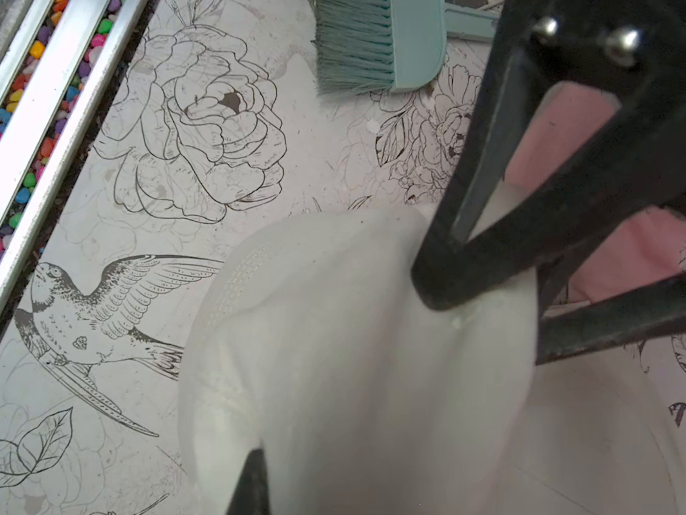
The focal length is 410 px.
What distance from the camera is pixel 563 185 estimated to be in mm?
88

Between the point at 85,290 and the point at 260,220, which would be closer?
the point at 85,290

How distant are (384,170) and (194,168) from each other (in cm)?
15.1

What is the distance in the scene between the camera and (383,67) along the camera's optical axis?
0.32 metres

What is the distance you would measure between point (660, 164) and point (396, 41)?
28.0cm

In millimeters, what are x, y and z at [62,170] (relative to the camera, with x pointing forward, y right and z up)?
(241, -184, 53)

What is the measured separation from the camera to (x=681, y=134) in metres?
0.07

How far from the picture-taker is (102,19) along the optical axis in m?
0.25

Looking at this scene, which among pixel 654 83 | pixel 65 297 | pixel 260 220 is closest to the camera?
pixel 654 83

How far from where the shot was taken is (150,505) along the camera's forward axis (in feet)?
0.85

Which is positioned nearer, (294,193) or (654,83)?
(654,83)

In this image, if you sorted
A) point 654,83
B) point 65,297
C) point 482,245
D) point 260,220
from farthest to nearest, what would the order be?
point 260,220 > point 65,297 > point 482,245 > point 654,83

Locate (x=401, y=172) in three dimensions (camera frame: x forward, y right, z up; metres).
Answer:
(0.344, 0.045, 0.066)

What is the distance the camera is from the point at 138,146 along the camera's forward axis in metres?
0.26

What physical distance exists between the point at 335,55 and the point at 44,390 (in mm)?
288

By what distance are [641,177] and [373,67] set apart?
0.861ft

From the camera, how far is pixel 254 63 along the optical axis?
0.969 feet

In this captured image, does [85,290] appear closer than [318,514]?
No

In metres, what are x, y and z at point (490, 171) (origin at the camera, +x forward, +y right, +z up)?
(0.111, 0.037, 0.021)

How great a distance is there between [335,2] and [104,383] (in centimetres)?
29.7

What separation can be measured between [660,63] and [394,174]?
0.27 meters

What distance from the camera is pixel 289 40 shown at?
0.31 meters

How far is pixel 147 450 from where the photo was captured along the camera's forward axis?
26.0cm
